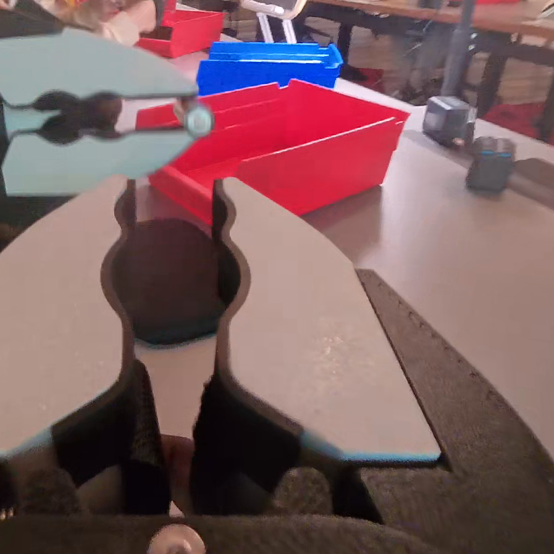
Query: How far away does the point at (336, 254) sit from the point where this was shot?
Result: It's 10.4 cm away.
Query: How far would I have to move to get from the point at (402, 93) to the point at (526, 126) in a straight line?
Result: approx 93.8 cm
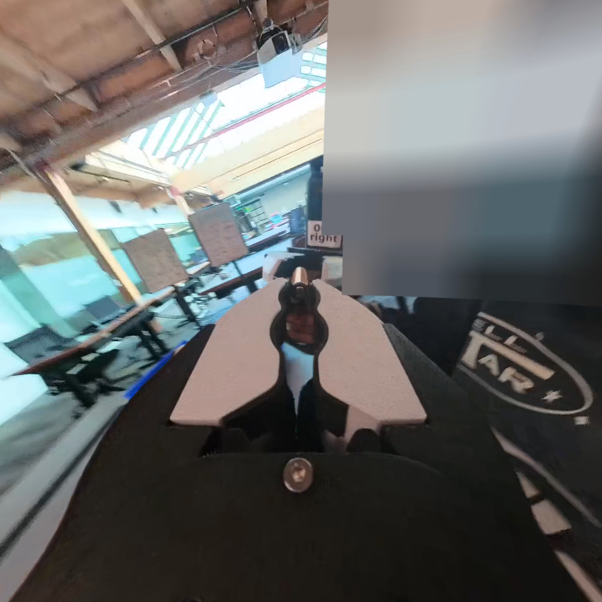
Query: How far away does the point at (299, 446) sit from the point where this was shot?
Result: It's 33.2 cm away.
Query: How far would I have to move to get from the point at (22, 447) to the point at (6, 82) in a straight line?
Result: approx 397.1 cm
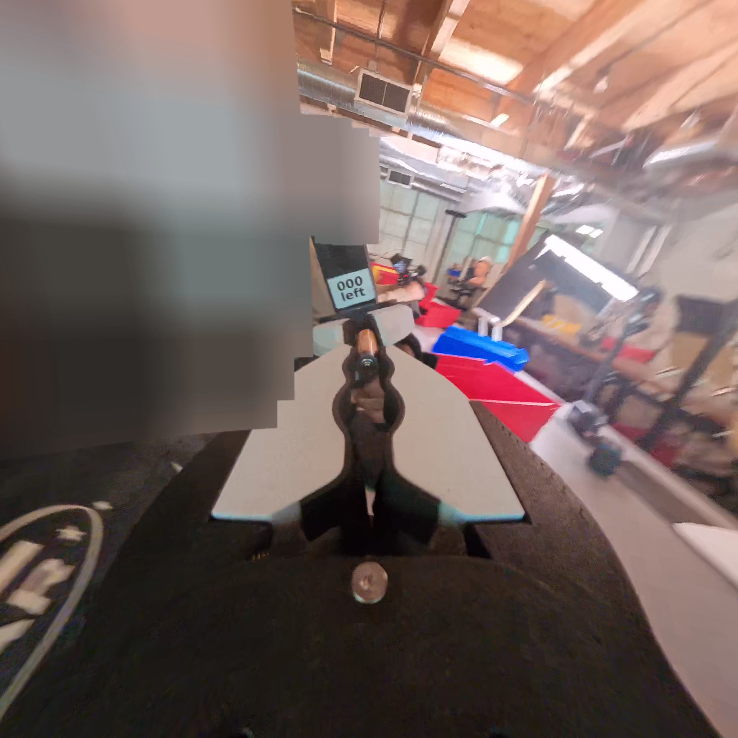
Query: How far away does the point at (355, 324) sit from the point where this was shot?
Result: It's 24.0 cm away.
Query: How far would I have to move to get from the point at (327, 308) to the point at (309, 425) in a straight line?
Result: approx 89.7 cm
